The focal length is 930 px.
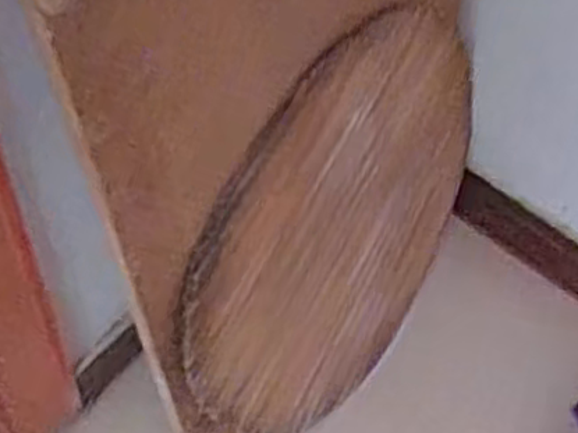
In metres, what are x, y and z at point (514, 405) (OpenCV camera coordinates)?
(0.320, 0.268, 1.297)

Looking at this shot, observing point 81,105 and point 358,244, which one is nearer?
point 81,105

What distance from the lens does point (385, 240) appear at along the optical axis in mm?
1183

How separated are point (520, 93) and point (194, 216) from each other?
698 millimetres

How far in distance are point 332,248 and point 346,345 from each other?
0.673ft

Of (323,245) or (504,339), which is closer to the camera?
(323,245)

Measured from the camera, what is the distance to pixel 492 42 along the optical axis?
1.34 metres

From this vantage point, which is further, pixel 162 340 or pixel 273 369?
pixel 273 369

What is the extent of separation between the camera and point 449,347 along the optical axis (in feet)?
4.26

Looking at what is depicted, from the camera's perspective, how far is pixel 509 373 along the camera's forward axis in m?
1.31

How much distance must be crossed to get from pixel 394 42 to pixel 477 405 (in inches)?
22.25

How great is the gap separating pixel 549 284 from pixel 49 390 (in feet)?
2.46

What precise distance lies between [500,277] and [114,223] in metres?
0.78

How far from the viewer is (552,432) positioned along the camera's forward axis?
1293mm

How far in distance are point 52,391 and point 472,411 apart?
566mm

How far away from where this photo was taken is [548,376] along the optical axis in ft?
4.33

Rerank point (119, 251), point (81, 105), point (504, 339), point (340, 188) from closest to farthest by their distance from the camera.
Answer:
1. point (81, 105)
2. point (119, 251)
3. point (340, 188)
4. point (504, 339)

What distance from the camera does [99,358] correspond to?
1162 mm

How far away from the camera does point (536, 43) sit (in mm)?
1324

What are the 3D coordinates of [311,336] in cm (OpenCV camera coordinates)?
(2.7, 14.4, 111.2)

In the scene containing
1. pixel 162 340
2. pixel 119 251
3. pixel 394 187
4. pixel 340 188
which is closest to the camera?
pixel 119 251

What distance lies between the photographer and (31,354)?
1005mm

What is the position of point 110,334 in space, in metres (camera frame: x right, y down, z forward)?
(-0.219, 0.146, 1.150)
